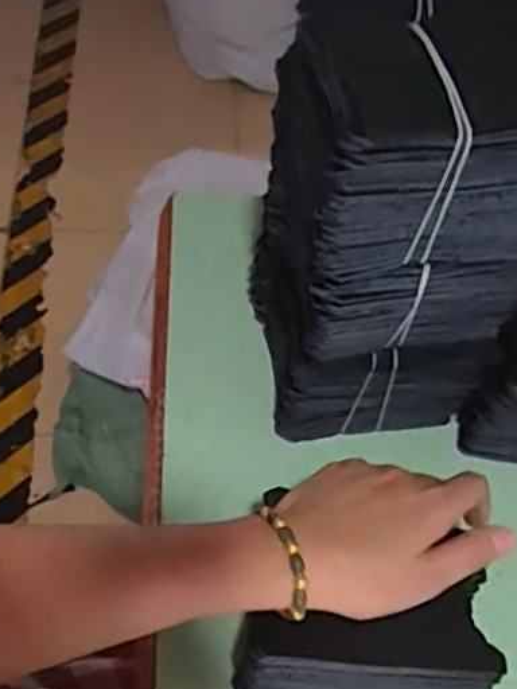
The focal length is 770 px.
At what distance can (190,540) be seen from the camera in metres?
0.355

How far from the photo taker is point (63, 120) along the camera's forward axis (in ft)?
5.941

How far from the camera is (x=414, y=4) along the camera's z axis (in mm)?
405

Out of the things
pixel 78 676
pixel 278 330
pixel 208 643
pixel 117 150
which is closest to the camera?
pixel 208 643

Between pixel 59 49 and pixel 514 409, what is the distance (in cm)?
178.1

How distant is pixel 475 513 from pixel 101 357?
0.815 m

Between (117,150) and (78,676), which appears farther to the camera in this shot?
(117,150)

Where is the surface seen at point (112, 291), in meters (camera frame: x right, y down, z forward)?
(-0.222, -0.080, 1.149)

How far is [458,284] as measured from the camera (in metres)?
0.432

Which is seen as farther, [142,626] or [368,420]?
[368,420]

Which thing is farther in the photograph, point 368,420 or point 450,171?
point 368,420

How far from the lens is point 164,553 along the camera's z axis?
1.145 feet

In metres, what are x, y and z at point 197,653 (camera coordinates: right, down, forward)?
(-0.036, 0.181, 0.437)

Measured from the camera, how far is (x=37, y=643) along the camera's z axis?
0.337 m

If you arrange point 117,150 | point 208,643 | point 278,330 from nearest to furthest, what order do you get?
point 208,643, point 278,330, point 117,150

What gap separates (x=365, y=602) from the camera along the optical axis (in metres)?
0.361

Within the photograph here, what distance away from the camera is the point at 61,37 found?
1944mm

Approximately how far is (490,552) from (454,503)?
0.032 metres

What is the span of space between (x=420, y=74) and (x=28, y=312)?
122.9cm

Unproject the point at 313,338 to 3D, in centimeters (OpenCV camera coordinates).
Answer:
(3.0, -0.3, 44.7)

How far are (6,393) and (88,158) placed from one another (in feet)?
2.064

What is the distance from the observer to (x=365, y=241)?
0.382 metres

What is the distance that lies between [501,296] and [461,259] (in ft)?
0.179
